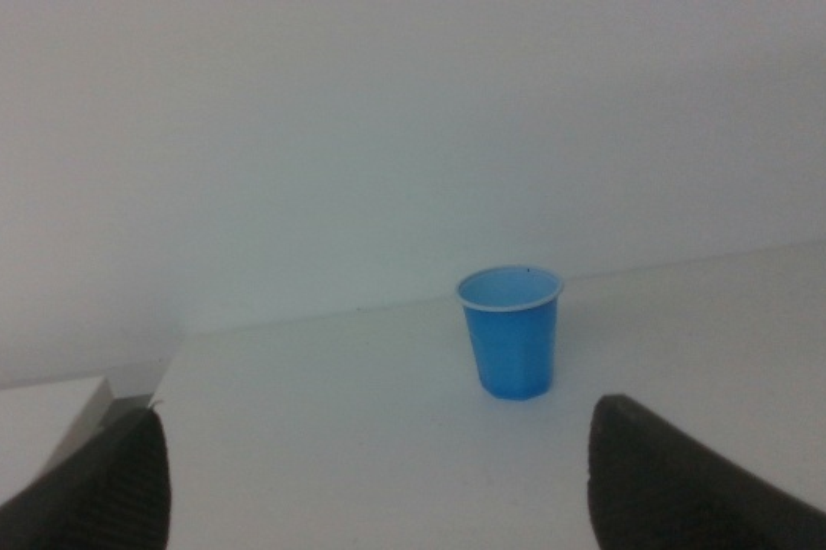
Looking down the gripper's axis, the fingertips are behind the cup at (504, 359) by 309 mm.
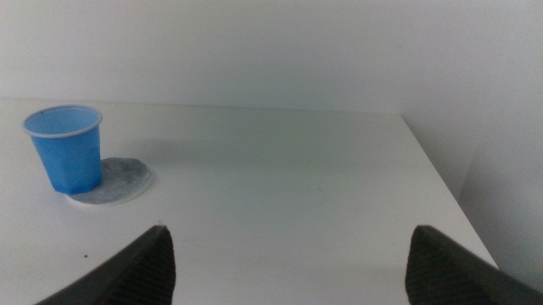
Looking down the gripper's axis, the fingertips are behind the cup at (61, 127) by 282 mm.
